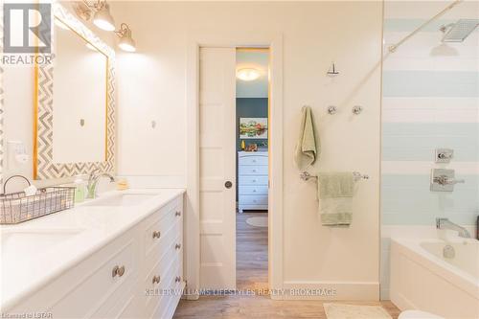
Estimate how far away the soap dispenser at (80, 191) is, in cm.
142.1
